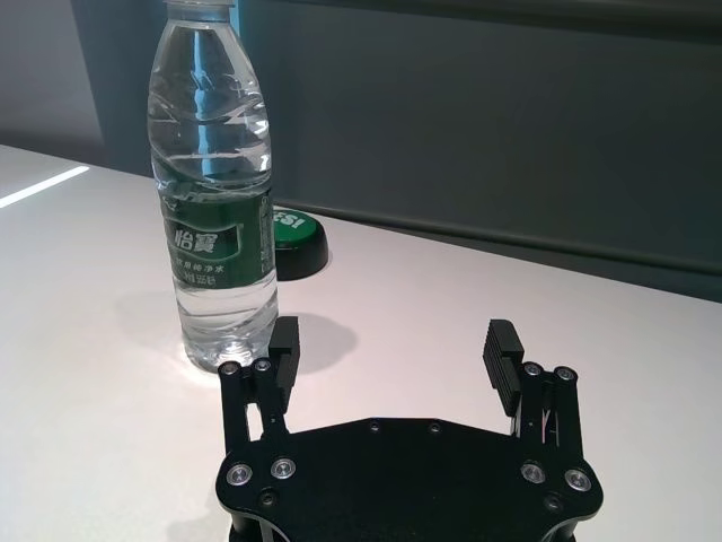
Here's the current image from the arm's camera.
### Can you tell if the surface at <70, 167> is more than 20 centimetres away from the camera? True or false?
True.

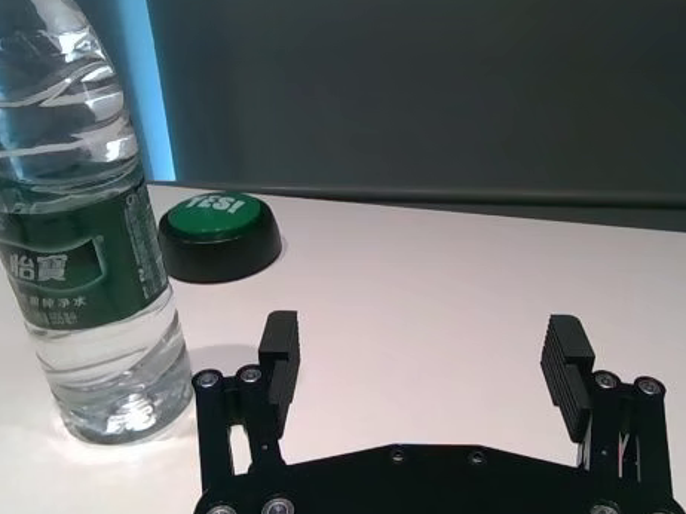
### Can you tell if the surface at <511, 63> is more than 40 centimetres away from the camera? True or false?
True.

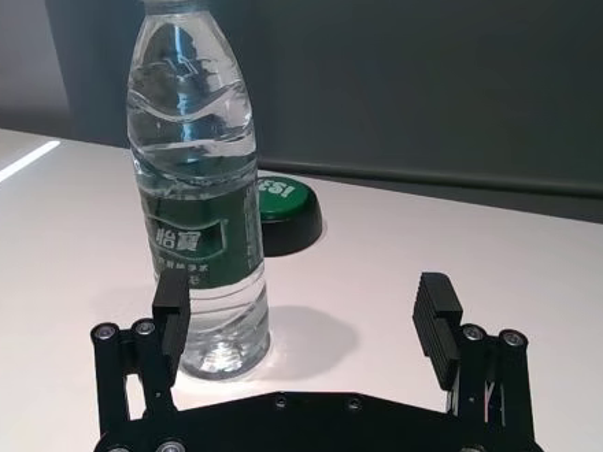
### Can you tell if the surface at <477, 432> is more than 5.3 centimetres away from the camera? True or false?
True.

